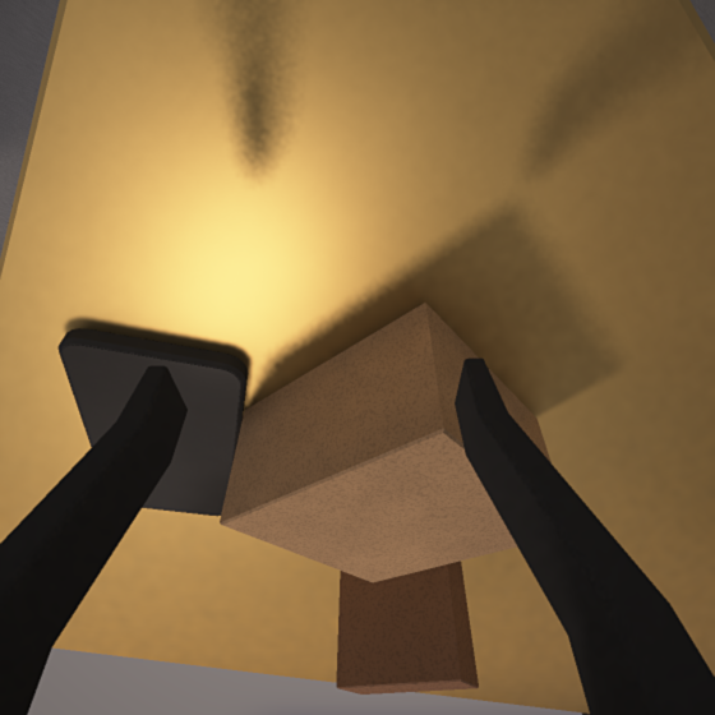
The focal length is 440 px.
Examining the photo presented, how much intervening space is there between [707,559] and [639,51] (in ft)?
1.28

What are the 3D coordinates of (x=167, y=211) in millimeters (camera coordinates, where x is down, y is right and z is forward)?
(-44, -56, 132)

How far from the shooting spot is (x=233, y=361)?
0.17 metres

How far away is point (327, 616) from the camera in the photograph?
48.0 centimetres

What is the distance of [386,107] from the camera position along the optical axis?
11.1cm

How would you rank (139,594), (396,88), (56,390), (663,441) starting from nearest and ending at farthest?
(396,88)
(56,390)
(663,441)
(139,594)

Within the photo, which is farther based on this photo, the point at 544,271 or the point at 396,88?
the point at 544,271

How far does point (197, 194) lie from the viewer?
12.8cm

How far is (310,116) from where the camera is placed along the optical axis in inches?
4.43

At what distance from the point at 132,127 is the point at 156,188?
1.7 centimetres

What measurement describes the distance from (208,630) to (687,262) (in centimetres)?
60.3

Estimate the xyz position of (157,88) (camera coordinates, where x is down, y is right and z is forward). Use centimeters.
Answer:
(-6.6, -4.9, 10.8)

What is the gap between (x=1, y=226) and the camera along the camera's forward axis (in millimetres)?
958

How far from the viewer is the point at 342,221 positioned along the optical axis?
0.13 meters

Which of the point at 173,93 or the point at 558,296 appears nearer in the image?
the point at 173,93

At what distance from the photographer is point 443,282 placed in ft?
0.49

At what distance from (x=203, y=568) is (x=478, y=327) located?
0.33 metres
